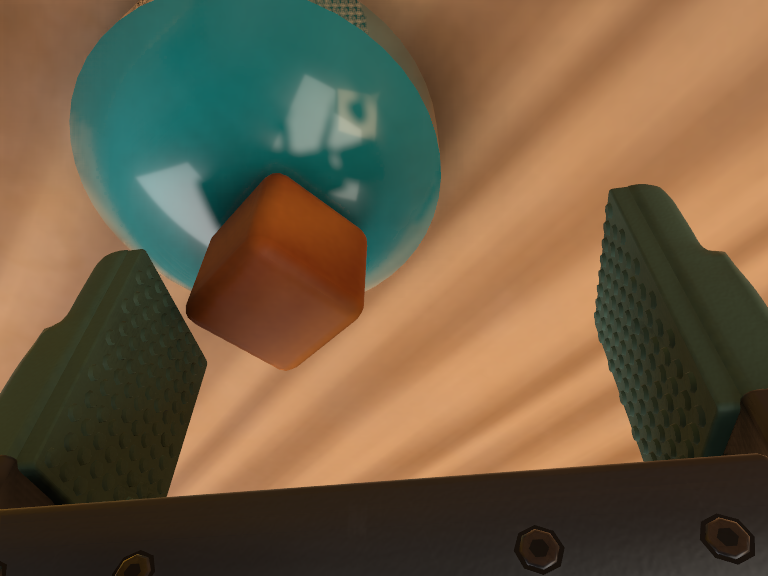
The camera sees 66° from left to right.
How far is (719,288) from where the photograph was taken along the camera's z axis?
0.09 meters

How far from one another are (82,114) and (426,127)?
85mm

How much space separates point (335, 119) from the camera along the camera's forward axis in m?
0.13

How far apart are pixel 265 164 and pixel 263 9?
0.110 ft

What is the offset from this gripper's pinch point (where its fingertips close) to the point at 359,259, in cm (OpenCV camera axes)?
(-0.5, -0.6, 0.3)

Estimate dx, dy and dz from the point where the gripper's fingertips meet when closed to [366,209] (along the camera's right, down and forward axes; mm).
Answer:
(-4, -19, 15)

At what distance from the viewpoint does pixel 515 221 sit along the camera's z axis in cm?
19.3

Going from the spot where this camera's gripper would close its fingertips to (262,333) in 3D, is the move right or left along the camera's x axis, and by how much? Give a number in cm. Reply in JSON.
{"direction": "left", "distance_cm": 2.6}

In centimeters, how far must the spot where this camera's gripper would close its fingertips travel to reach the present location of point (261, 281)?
2.8

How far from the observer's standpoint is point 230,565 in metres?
0.06

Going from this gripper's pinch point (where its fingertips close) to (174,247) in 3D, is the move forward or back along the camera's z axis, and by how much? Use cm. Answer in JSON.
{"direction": "forward", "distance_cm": 2.1}

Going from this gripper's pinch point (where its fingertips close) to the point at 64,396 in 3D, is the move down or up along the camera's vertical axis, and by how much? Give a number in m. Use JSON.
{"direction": "down", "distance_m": 0.018}

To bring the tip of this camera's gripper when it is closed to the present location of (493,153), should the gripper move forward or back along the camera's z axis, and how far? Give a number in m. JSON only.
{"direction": "forward", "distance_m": 0.045}

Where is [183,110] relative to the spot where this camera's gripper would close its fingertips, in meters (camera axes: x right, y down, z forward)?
(-0.044, -0.039, -0.001)

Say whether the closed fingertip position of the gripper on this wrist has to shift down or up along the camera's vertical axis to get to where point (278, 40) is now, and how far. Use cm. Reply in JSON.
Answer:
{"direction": "up", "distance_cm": 5.4}

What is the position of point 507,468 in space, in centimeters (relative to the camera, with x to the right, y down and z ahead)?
(6.2, 9.1, 29.4)

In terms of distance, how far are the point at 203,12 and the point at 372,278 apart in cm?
8.2

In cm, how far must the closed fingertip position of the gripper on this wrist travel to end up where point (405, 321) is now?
9.5

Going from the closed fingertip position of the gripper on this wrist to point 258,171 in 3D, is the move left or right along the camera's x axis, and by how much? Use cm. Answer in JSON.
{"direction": "left", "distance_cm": 2.9}

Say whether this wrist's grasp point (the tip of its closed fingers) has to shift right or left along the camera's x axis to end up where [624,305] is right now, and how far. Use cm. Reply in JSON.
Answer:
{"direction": "right", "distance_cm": 4.6}
